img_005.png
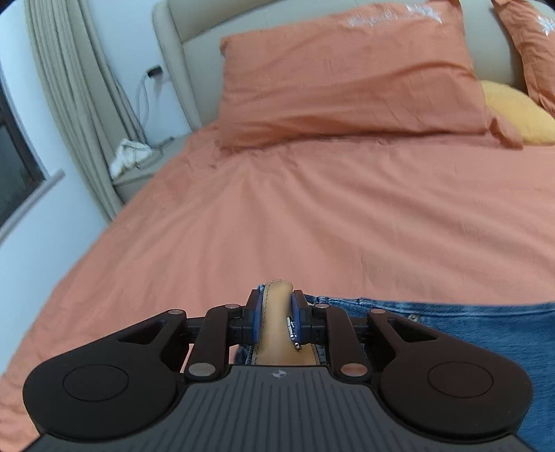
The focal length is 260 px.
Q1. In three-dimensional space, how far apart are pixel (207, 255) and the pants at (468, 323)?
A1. Somewhere around 336 millimetres.

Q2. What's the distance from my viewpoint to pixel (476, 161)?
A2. Estimated at 337 millimetres.

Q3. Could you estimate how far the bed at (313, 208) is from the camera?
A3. Depth: 373 millimetres.

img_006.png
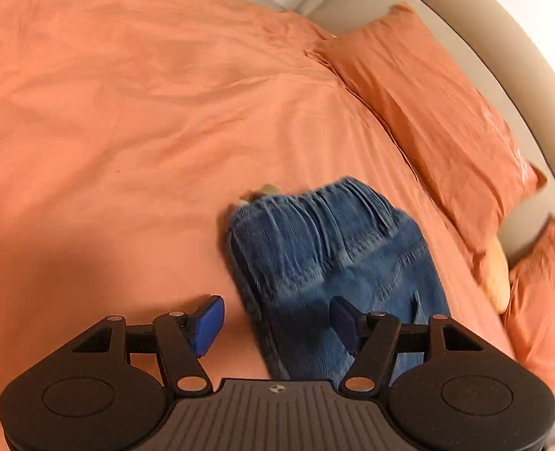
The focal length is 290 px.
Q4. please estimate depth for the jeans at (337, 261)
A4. I'd estimate 173 millimetres.

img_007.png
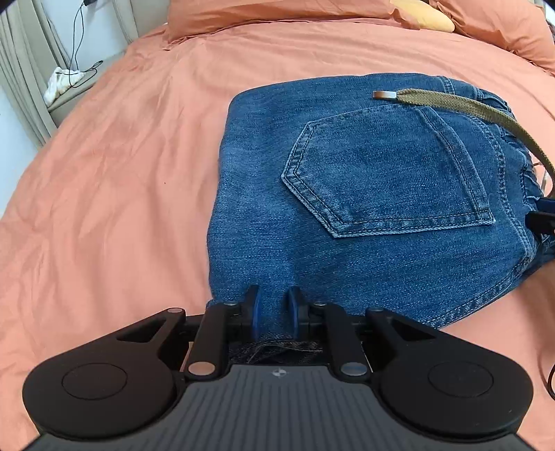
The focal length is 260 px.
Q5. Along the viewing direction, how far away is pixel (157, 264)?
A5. Its depth is about 208 millimetres.

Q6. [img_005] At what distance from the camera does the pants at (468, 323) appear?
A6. Approximately 176 millimetres.

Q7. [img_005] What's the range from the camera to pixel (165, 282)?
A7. The depth is 352 millimetres.

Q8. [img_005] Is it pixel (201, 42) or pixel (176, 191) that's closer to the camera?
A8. It looks like pixel (176, 191) is nearer.

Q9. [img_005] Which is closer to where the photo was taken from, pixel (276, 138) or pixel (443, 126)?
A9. Going with pixel (443, 126).

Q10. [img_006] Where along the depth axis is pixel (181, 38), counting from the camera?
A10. 280 millimetres, roughly.

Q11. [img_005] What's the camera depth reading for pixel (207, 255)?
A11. The camera is 368 millimetres from pixel (207, 255).

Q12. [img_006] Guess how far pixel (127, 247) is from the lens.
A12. 140 millimetres.

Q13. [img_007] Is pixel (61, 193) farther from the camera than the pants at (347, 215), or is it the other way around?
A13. It would be pixel (61, 193).

